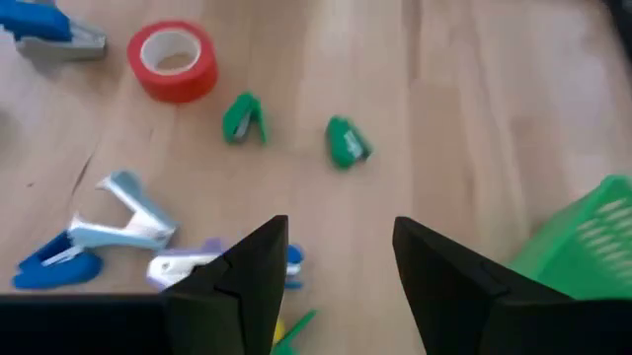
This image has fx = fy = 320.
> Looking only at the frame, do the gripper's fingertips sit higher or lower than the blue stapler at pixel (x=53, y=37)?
In the frame, the gripper's fingertips appear lower than the blue stapler at pixel (x=53, y=37).
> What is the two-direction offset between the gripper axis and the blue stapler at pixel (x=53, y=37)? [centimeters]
Move 19.9 cm left and 6.9 cm up.
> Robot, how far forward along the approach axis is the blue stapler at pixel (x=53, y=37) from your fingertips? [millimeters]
It's 153 mm.
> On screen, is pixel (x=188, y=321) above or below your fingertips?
Pixel (x=188, y=321) appears below the fingertips in the camera image.
